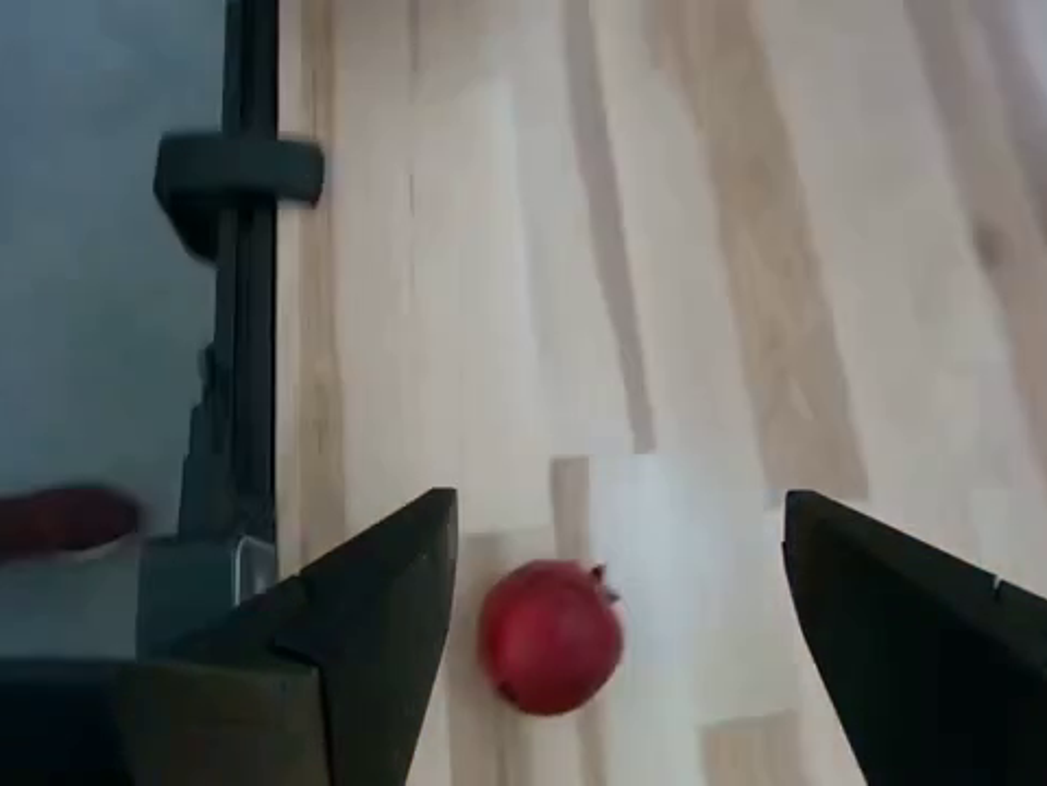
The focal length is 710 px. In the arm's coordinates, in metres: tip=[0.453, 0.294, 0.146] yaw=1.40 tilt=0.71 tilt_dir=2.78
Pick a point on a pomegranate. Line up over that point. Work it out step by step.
Pomegranate: at (555, 636)
Spot straight below the gripper: (523, 580)
Offset right in the image: about 0.009 m
Offset up in the image: about -0.017 m
Image right, in the arm's axes = (cos(yaw), sin(yaw)) = (cos(1.40), sin(1.40)) = (0.170, 0.985)
Image up, in the arm's axes = (-sin(yaw), cos(yaw)) = (-0.985, 0.170)
Move = offset right * image right + offset up * image up = 0.009 * (0.170, 0.985) + (-0.017) * (-0.985, 0.170) = (0.018, 0.006) m
Goal = tip + move = (0.453, 0.294) + (0.018, 0.006) = (0.471, 0.300) m
Length of the move = sqrt(0.018^2 + 0.006^2) = 0.019 m
Lined up before moving (within 0.02 m)? 0.019 < 0.02, so yes
